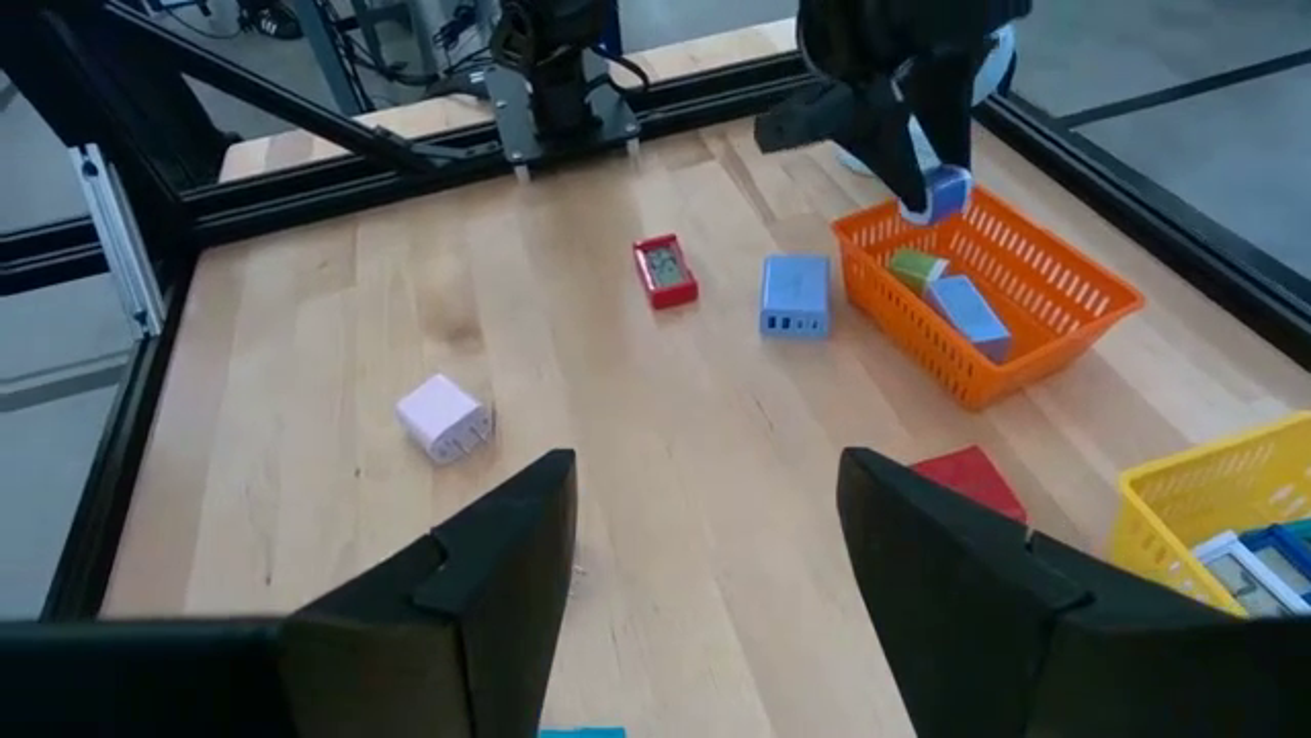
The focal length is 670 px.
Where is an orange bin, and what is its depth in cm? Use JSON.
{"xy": [1058, 298], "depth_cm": 42.3}
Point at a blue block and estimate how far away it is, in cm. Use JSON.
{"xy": [793, 279], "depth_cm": 45.5}
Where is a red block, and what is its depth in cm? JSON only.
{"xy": [963, 470], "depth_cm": 34.7}
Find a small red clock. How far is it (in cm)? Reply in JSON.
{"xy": [666, 277], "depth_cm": 48.9}
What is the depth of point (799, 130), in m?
0.346
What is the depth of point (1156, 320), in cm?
43.5
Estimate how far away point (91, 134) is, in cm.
50.3
